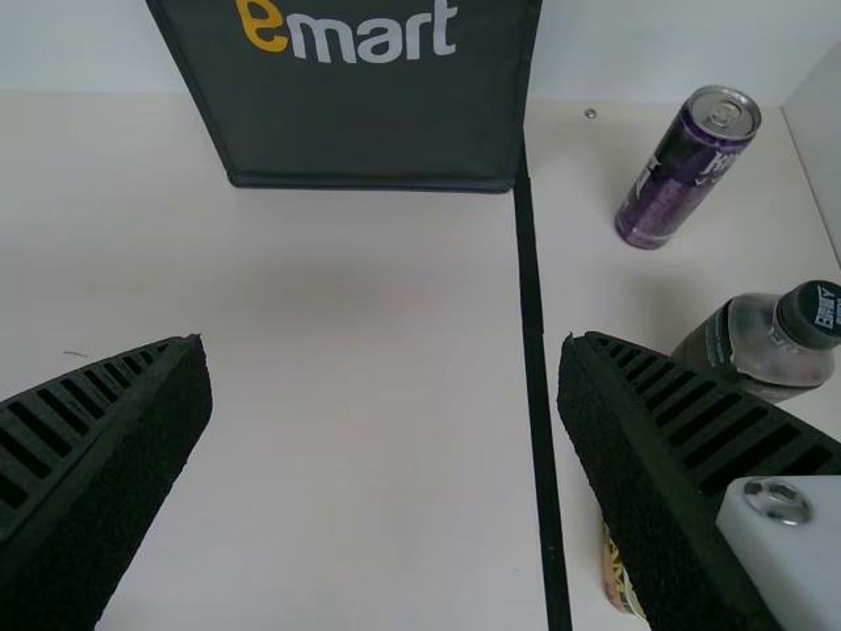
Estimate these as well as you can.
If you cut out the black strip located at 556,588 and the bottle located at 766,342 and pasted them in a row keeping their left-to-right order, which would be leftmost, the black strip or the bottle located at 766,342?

the black strip

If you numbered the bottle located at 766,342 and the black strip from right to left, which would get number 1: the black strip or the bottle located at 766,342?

the bottle

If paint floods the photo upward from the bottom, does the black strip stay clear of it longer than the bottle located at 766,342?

no

